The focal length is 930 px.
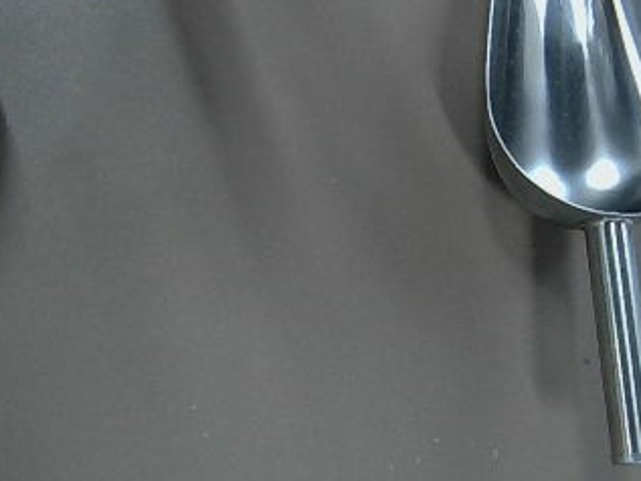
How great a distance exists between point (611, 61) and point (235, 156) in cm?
16.3

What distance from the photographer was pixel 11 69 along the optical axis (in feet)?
1.247

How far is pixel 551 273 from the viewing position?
40.6 cm

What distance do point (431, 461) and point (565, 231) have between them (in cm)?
11.6

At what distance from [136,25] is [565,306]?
0.218 metres

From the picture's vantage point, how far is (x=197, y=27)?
1.299ft

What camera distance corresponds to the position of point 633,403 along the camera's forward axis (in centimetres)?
34.7

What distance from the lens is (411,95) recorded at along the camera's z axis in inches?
16.03

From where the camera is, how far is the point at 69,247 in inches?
14.67

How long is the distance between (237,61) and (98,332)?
12.7 cm

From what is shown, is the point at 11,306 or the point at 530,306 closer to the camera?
the point at 11,306

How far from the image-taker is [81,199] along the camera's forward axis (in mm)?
377

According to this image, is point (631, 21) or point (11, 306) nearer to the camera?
point (11, 306)

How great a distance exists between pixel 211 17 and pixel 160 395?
15.9 centimetres

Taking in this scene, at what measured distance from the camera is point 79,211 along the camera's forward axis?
37.6 centimetres

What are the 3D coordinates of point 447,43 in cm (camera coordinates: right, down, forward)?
(5.6, -8.6, 41.4)

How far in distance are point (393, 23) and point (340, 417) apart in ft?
0.563

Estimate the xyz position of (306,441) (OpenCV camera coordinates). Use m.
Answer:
(-0.006, 0.082, 0.376)

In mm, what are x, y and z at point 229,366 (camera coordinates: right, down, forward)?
(-37, 51, 376)

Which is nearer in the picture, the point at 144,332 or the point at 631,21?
the point at 144,332

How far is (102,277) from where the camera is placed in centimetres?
37.3
